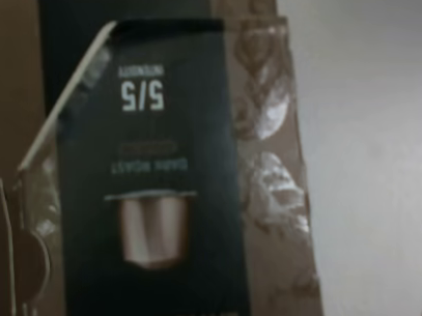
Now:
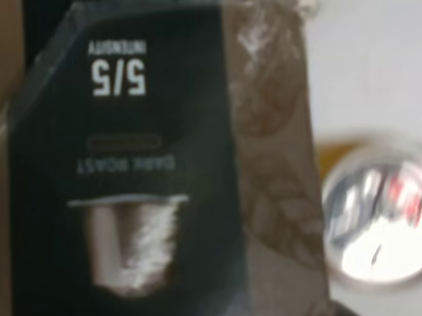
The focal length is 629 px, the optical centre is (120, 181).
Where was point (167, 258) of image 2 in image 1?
moved
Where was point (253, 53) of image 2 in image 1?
moved
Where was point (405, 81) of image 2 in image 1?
out of view
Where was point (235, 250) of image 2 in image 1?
moved
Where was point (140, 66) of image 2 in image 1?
moved
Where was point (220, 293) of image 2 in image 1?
moved
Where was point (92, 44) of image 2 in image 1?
moved
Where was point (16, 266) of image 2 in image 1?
moved
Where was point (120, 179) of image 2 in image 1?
moved
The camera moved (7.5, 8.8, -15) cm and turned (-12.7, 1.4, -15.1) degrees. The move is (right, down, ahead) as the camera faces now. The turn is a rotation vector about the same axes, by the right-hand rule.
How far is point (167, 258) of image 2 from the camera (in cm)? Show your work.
Same point in image 1: it moved, so can't triangulate
Estimated depth ≈ 8.6 cm
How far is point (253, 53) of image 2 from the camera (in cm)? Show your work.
Same point in image 1: it moved, so can't triangulate
Estimated depth ≈ 9.2 cm
